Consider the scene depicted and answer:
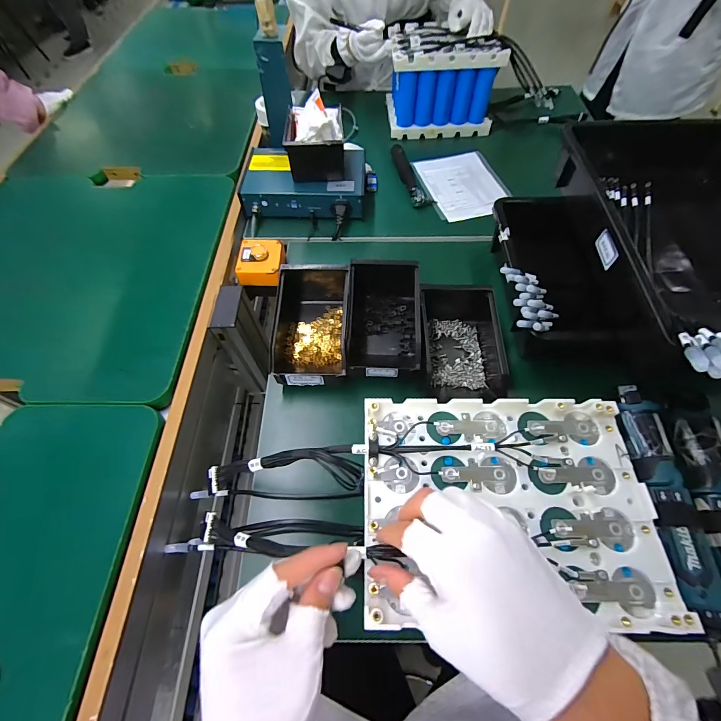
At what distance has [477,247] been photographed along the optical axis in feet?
2.103

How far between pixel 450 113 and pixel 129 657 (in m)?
1.069

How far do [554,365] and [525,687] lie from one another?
0.421 metres

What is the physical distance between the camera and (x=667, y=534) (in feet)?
1.256

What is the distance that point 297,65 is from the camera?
0.934 meters

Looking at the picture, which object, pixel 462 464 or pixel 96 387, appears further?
pixel 96 387

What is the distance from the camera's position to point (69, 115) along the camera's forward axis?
2.937 feet

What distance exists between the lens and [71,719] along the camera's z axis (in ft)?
1.019

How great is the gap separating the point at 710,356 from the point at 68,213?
0.969 meters

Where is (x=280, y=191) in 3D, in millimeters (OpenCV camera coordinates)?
(-149, -315, 658)

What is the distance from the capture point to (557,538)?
0.281 meters

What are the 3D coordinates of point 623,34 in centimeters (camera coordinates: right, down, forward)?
(83.5, -103.3, 112.2)

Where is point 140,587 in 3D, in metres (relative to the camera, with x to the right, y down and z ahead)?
(-0.229, 0.236, 0.369)

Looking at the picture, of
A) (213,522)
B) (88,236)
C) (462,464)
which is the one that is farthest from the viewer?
(88,236)

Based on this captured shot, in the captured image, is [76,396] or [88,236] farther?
[88,236]

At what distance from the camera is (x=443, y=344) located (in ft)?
1.780

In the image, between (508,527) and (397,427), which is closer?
(508,527)

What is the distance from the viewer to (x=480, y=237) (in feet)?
2.134

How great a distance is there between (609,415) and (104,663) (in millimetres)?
524

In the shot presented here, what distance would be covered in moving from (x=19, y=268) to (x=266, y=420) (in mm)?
487

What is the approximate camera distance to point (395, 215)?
2.284ft

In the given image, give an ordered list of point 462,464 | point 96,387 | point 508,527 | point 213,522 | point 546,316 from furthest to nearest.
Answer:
1. point 96,387
2. point 546,316
3. point 213,522
4. point 462,464
5. point 508,527

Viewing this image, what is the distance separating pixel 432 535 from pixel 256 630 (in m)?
0.118
